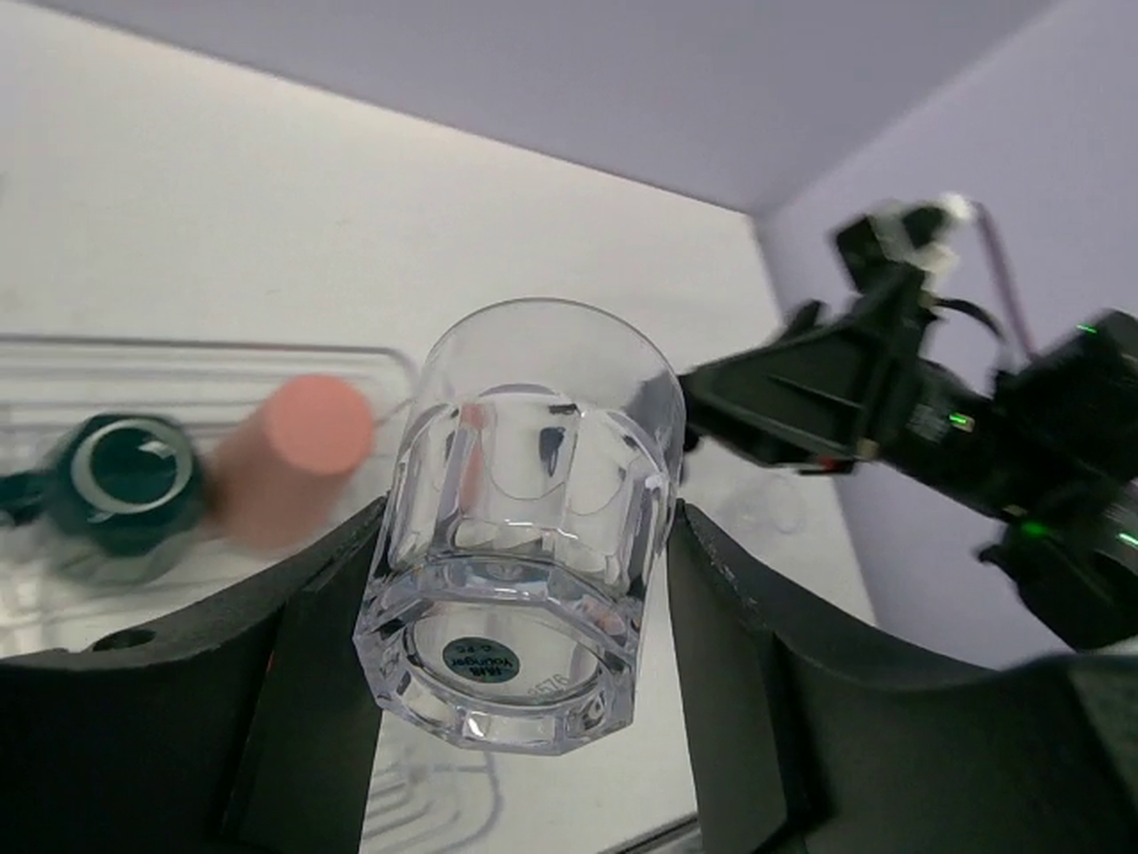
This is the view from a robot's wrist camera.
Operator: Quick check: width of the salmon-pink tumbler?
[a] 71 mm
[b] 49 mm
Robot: a
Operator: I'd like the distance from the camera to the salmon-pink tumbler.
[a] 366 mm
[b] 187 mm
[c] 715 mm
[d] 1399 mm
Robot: a
